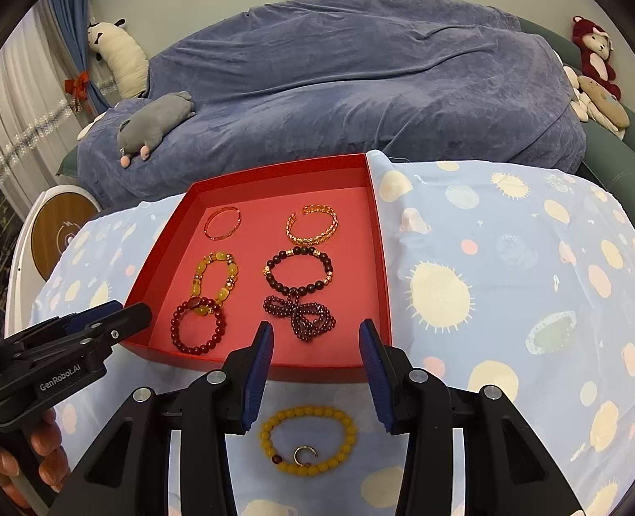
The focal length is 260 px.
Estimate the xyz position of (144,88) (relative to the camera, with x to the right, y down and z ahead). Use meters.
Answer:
(-1.104, -1.106, 1.100)

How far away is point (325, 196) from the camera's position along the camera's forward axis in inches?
12.52

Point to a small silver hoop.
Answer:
(303,454)

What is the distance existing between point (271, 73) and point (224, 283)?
3.570 ft

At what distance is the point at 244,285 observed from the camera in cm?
25.2

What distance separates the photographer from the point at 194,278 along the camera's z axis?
262 mm

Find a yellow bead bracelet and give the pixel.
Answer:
[347,421]

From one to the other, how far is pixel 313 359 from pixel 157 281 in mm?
195

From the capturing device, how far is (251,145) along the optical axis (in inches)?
29.70

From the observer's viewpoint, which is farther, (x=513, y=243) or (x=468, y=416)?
(x=513, y=243)

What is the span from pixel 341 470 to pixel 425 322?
129 millimetres

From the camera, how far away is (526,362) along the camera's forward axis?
14.7 cm

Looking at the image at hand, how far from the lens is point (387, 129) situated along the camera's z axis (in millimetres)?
681

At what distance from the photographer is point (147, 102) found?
1049mm

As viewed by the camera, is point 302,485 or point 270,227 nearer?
point 302,485

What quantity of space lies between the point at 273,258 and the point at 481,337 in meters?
0.210

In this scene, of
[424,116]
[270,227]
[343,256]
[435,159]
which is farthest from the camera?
[435,159]

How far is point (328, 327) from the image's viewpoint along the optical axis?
20.4 centimetres

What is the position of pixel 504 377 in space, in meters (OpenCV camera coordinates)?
(0.149, 0.093, 0.147)
